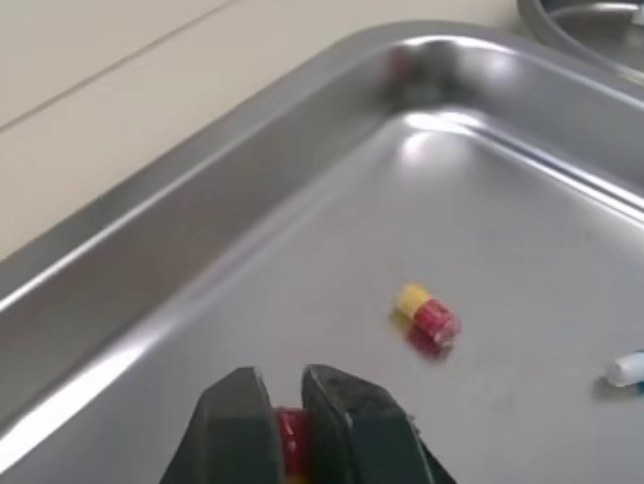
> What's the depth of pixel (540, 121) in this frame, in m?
0.245 meters
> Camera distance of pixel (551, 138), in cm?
24.5 centimeters
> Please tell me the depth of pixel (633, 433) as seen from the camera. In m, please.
0.178 meters
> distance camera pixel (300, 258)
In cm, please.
20.3 centimeters
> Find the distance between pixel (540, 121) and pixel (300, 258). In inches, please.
3.6 inches
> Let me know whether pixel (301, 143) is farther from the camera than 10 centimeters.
yep
